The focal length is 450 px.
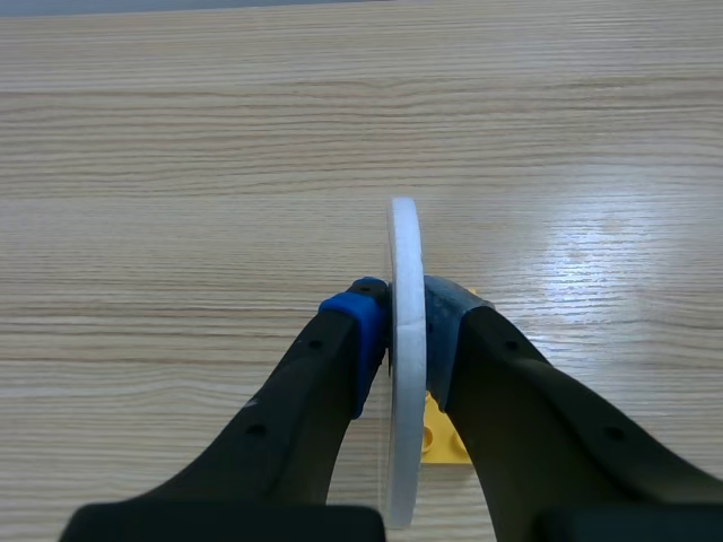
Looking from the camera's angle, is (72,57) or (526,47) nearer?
(526,47)

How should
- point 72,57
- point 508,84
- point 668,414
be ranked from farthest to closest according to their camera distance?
point 72,57 → point 508,84 → point 668,414

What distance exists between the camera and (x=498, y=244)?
20.9 cm

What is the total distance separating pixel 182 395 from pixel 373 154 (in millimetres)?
150

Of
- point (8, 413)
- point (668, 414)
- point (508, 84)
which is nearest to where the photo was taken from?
point (668, 414)

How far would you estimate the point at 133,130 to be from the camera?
0.841 feet

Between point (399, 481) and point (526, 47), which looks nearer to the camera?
point (399, 481)

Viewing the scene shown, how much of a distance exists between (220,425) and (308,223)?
3.99 inches

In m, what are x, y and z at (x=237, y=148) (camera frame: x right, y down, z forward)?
(-0.070, -0.072, 0.244)

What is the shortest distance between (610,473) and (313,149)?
0.705 feet

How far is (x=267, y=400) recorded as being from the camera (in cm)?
7.2

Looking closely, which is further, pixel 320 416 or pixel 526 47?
pixel 526 47

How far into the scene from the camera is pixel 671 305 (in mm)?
190

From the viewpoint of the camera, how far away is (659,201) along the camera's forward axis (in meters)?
0.211

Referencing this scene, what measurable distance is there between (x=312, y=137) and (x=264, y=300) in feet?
0.320

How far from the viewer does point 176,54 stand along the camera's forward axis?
0.280m

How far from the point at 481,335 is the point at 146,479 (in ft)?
0.519

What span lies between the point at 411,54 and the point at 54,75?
8.95 inches

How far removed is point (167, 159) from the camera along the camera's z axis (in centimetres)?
24.5

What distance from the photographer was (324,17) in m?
0.283

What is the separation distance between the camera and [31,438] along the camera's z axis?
0.618ft

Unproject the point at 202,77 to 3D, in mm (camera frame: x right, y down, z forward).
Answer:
(-99, -124, 269)

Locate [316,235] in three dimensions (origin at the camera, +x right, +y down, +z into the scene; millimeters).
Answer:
(-24, -21, 218)
